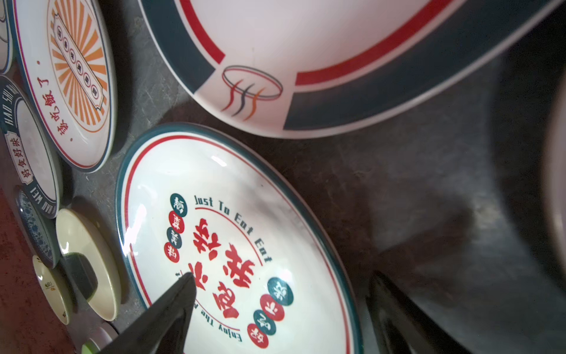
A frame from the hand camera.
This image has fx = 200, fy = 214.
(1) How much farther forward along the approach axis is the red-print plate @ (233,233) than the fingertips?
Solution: Approximately 3.4 cm.
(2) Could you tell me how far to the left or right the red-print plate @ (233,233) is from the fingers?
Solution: Left 2.8 cm.
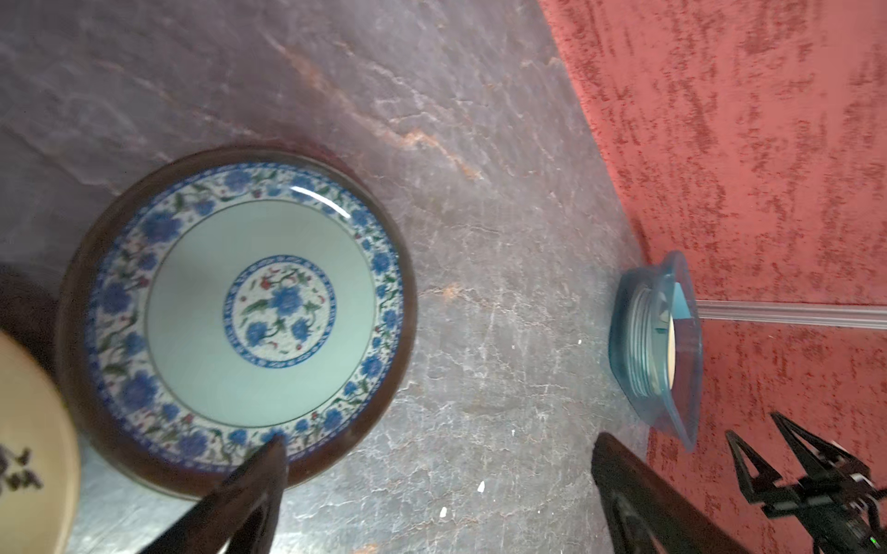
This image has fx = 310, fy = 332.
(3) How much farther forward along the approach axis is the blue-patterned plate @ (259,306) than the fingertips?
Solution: Approximately 7.3 cm.
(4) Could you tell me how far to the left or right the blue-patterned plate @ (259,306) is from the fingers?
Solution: Left 8.9 cm.
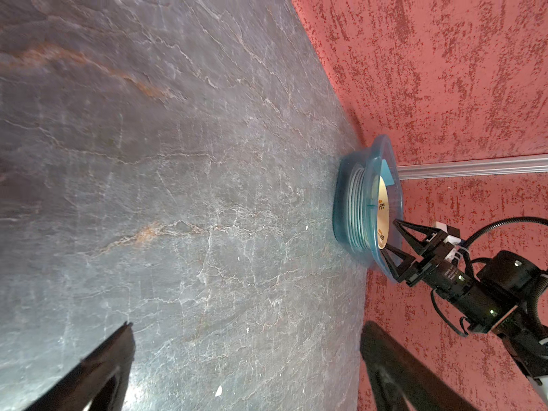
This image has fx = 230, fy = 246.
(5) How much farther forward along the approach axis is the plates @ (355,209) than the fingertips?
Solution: Approximately 32.5 cm.
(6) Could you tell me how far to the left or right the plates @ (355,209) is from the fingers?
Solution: Right 21.0 cm.
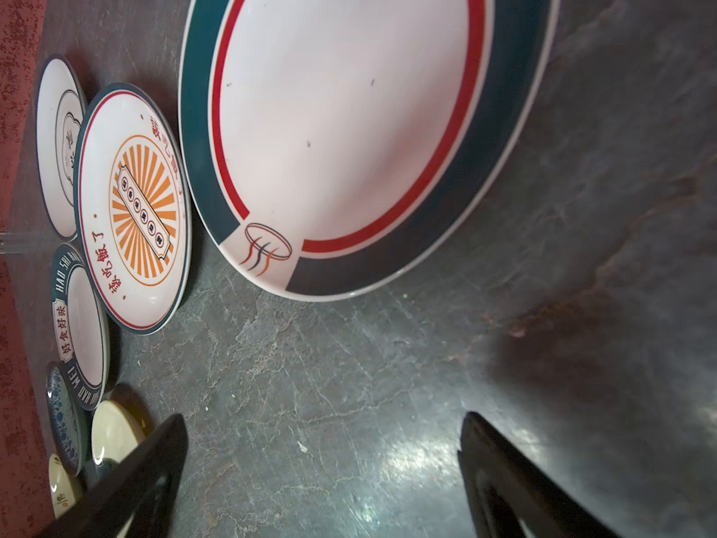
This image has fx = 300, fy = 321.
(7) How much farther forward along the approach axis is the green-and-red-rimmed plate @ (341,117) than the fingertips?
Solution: Approximately 8.4 cm.
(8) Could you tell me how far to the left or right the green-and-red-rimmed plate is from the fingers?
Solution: Right 1.2 cm.
